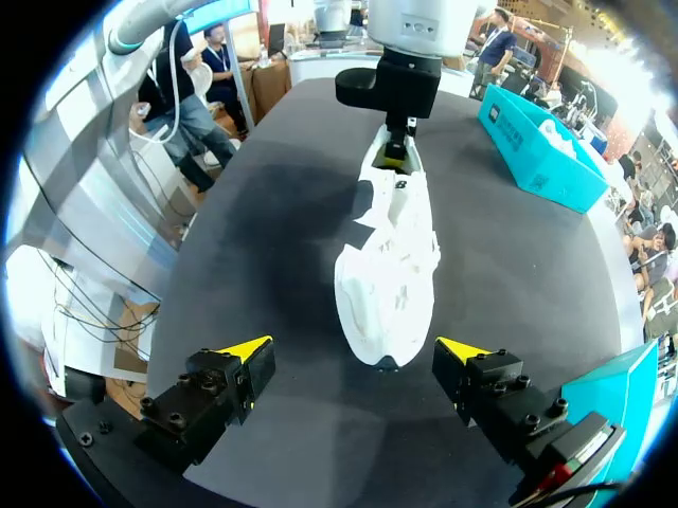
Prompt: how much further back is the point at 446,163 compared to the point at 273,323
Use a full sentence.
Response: The camera's distance to the point at 446,163 is greater than its distance to the point at 273,323 by 14.9 centimetres.

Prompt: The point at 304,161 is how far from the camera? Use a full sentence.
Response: Seen from the camera, the point at 304,161 lies at a depth of 38.8 centimetres.

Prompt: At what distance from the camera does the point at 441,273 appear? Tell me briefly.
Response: The point at 441,273 is at a depth of 28.5 centimetres.

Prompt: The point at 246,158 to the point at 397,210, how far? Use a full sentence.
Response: Between the point at 246,158 and the point at 397,210, the distance is 36.9 centimetres.

